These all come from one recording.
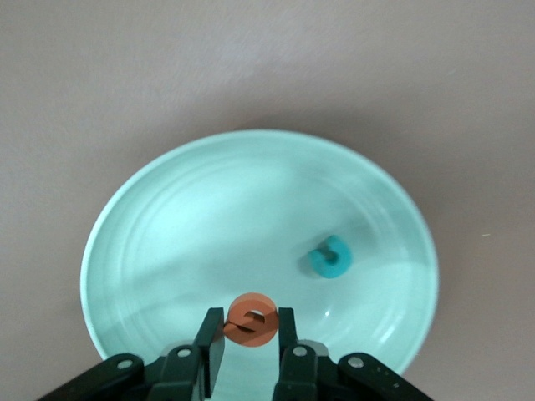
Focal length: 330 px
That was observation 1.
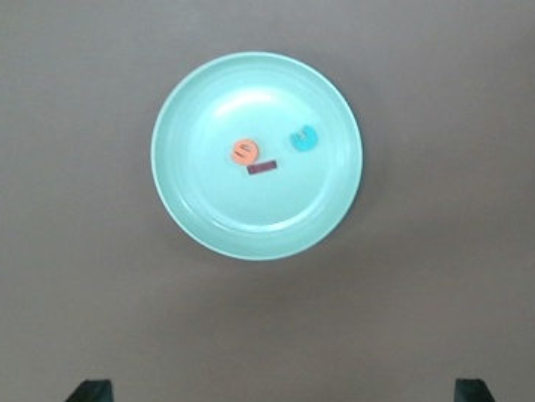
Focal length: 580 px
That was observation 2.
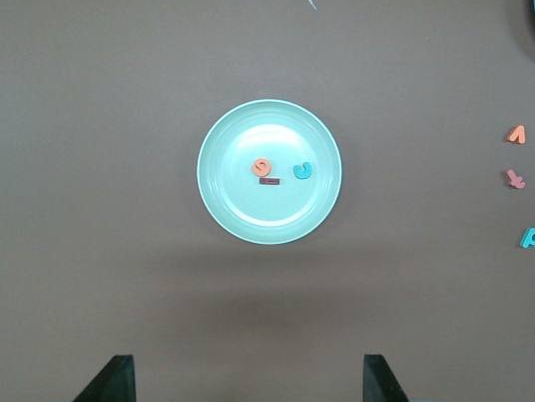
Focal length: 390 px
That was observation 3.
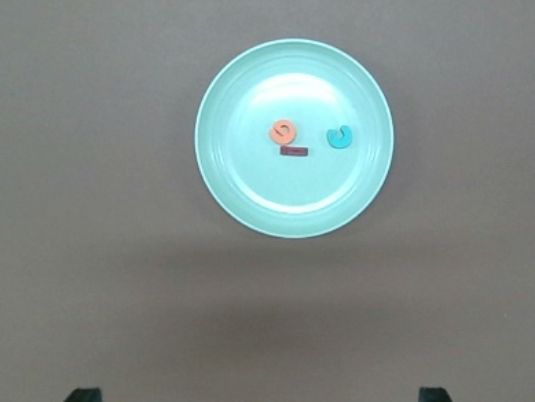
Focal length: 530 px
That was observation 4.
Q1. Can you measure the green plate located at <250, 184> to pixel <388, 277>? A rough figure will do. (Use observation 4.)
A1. My estimate is 0.18 meters.

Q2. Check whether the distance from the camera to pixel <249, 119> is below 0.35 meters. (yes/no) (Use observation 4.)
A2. no

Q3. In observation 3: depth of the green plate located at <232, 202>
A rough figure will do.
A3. I'd estimate 0.55 meters.

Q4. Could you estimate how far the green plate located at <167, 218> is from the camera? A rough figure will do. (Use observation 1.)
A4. It's 0.18 meters away.

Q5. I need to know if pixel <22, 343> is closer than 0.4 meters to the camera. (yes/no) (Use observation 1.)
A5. yes

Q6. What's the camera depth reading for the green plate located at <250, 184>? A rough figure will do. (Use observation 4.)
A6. 0.55 meters or so.

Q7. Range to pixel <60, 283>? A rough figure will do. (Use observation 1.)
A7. It's roughly 0.20 meters from the lens.

